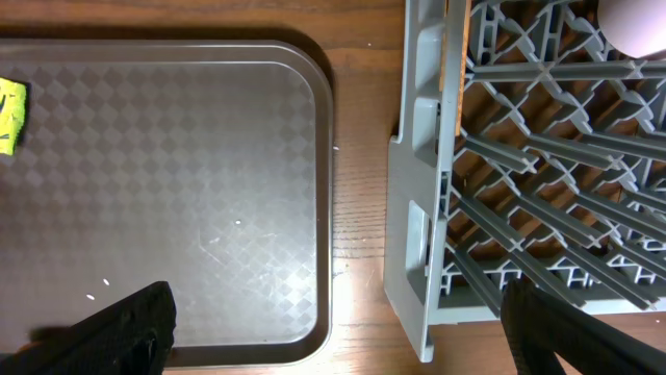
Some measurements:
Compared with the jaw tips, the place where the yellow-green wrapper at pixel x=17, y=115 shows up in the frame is higher.
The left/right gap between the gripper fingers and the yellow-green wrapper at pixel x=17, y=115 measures 24.2 cm to the left.
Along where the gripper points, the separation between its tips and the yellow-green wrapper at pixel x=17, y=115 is 18.3 cm.
